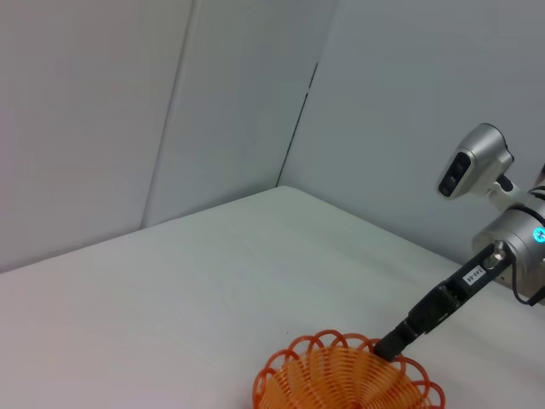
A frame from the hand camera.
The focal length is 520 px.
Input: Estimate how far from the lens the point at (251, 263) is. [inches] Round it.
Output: The point at (251, 263) sits about 25 in away.
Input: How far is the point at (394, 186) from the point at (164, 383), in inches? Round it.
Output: ~24 in
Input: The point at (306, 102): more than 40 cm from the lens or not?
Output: Yes
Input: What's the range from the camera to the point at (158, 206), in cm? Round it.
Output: The camera is 65 cm from the point at (158, 206).
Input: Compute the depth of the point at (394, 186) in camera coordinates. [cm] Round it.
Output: Somewhere near 91 cm.
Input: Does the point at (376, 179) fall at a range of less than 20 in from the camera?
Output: No
